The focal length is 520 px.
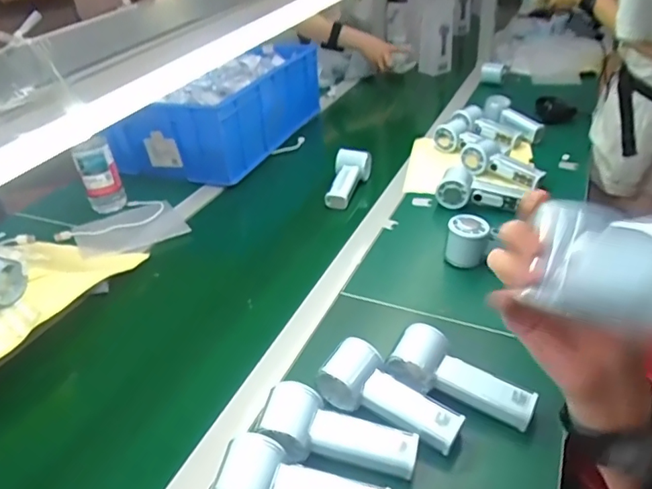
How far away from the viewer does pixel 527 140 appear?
108.4 cm

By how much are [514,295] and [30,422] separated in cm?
74.6

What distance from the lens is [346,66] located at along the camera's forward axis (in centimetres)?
171.0

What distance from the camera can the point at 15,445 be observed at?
74.7 cm

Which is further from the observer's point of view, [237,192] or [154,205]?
[237,192]

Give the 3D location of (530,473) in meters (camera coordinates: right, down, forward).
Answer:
(0.198, 0.221, 0.504)

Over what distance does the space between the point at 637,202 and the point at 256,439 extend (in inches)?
36.59

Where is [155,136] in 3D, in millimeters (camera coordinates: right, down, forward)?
(-345, -218, 1055)

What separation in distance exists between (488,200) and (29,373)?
2.518ft

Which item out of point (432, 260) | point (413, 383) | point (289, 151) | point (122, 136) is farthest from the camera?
point (289, 151)

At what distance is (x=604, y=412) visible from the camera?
12.81 inches

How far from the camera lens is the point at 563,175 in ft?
3.42

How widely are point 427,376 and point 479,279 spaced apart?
0.26m

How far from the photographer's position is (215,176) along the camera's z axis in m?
1.05

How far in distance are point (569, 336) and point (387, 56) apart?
4.617 feet

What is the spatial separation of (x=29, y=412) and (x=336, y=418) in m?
0.52

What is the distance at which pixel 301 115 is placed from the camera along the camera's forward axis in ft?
4.32

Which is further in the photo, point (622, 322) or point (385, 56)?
point (385, 56)

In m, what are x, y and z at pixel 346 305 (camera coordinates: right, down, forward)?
(0.028, 0.086, 0.727)

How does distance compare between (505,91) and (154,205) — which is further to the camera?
(505,91)

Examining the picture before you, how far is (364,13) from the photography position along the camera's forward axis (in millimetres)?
2319

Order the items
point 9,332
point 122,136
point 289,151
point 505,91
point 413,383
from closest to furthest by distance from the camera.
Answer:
1. point 413,383
2. point 9,332
3. point 122,136
4. point 289,151
5. point 505,91

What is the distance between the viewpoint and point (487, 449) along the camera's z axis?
51.7 centimetres
